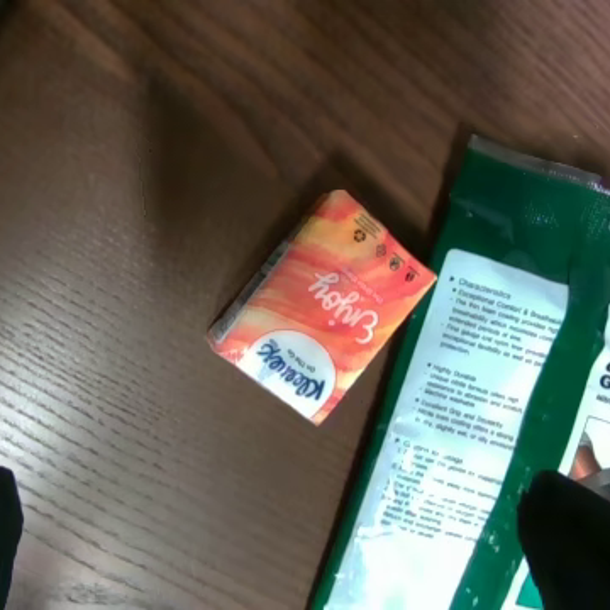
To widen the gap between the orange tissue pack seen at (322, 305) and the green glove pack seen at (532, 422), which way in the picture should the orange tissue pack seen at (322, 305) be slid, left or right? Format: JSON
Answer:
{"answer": "left"}
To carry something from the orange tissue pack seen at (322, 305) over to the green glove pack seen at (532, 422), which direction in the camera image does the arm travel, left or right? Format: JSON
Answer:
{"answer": "right"}
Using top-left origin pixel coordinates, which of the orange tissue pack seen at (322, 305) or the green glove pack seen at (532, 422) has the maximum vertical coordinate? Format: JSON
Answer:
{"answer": "the green glove pack"}
